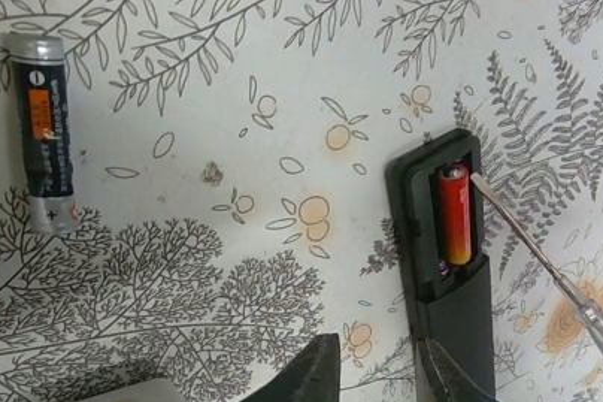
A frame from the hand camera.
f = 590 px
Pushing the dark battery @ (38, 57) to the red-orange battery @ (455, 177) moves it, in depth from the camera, farther
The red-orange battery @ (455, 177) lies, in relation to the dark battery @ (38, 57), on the right side of it in the image.
